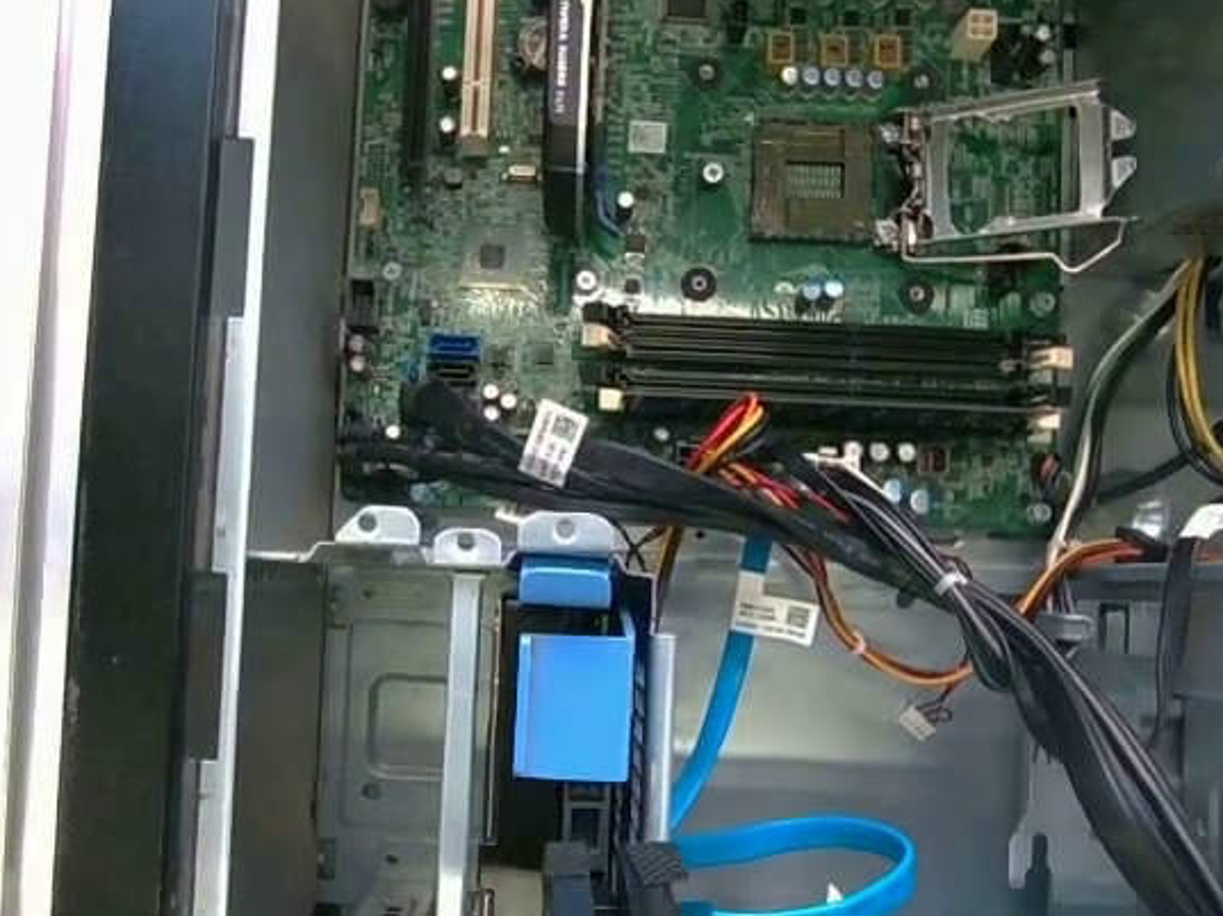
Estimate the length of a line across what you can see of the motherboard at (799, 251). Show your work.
Actual span ≈ 23.6 cm
Opposite edges: (350, 241), (1061, 258)
Apparent span = √((1061 - 350)² + (258 - 241)²) = 711 px
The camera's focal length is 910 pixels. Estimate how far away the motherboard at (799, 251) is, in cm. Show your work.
Depth = focal length × actual span / apparent span = 910 × 23.6 / 711 = 30.2 cm
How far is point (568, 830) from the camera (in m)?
0.169
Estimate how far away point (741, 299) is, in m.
0.311
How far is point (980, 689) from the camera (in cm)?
31.8
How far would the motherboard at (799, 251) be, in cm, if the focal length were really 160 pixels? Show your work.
Depth = focal length × actual span / apparent span = 160 × 23.6 / 711 = 5.3 cm
